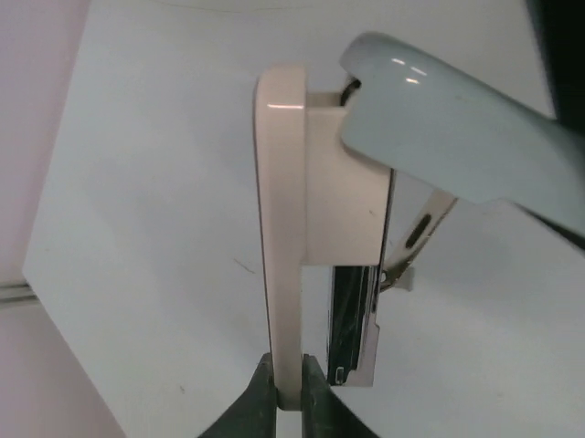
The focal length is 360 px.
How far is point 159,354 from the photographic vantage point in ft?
1.282

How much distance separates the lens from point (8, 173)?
504 millimetres

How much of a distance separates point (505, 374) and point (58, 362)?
1.466 feet

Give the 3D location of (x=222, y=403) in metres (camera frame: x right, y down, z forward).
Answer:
(-0.072, 0.182, 0.341)

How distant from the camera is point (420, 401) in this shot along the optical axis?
0.745ft

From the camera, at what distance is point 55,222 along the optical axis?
1.631ft

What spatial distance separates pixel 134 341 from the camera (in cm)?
41.3

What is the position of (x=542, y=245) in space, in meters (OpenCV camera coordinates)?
(0.125, 0.015, 0.177)

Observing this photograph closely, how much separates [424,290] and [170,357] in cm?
29.0

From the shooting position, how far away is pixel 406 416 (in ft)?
0.770

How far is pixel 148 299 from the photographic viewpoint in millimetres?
386

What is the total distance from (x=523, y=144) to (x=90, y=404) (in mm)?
461

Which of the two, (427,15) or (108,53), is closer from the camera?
(427,15)

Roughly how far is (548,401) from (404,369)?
0.078 metres

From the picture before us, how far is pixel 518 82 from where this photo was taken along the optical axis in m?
0.172

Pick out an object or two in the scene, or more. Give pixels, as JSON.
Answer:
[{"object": "stapler", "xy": [283, 228]}]

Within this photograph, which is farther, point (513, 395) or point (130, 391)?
point (130, 391)

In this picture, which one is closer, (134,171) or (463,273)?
(463,273)
